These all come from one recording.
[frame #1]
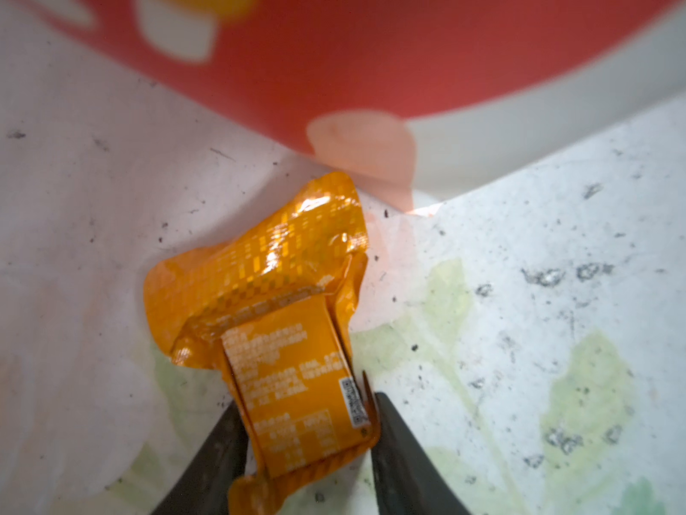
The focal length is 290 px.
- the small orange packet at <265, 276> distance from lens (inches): 3.2
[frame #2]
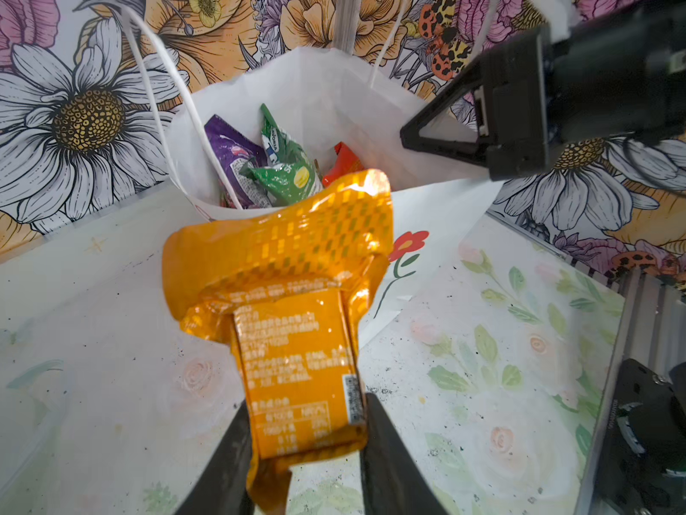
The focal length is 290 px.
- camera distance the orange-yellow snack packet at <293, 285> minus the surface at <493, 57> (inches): -3.0
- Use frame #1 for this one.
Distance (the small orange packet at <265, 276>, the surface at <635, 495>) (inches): 5.6
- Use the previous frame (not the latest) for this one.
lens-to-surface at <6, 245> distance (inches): 3.5
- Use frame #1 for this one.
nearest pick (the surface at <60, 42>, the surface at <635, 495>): surface at <60, 42>
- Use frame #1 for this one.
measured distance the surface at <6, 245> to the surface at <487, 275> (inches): 6.7
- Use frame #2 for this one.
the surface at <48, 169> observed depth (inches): 15.0
